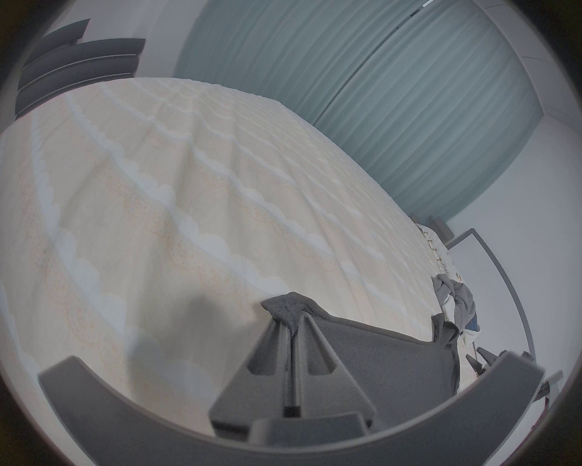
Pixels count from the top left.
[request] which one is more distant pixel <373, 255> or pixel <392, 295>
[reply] pixel <373, 255>
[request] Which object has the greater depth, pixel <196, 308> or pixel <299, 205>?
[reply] pixel <299, 205>
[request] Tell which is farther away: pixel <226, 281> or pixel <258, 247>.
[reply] pixel <258, 247>
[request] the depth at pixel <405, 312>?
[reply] 210mm
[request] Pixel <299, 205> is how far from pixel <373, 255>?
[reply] 155mm
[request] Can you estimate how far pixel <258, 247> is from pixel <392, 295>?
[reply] 224mm
